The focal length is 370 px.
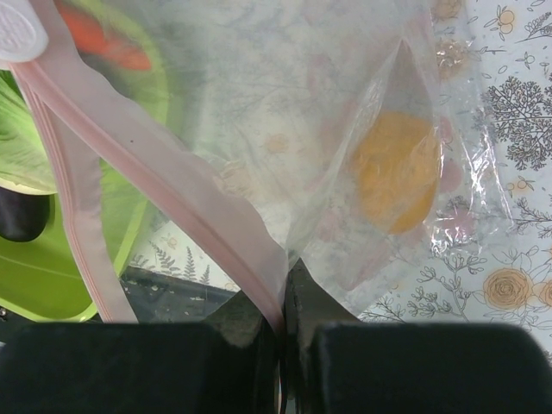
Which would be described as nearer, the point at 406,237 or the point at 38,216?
the point at 406,237

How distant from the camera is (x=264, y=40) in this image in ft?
1.055

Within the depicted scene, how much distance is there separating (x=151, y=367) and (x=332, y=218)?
1.012ft

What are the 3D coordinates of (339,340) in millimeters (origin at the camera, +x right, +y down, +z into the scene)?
(6, 12, 33)

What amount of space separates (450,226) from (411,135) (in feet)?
0.285

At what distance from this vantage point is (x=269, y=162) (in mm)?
343

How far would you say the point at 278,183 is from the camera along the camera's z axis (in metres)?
0.346

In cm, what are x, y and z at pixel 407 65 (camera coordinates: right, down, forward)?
(10.7, -11.6, 30.1)

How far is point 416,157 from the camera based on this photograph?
0.306m

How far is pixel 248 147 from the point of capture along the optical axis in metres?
0.345

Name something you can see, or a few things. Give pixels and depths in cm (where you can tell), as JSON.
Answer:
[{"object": "clear bag", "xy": [304, 113]}, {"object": "orange fruit", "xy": [394, 168], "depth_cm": 30.9}]

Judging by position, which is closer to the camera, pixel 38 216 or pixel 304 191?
pixel 304 191

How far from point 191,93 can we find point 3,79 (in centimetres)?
14.0

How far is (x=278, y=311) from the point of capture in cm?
8.8

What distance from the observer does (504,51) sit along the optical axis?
0.933 feet

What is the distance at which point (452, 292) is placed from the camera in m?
0.332

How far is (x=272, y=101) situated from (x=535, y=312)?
298mm

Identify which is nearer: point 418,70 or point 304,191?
point 418,70
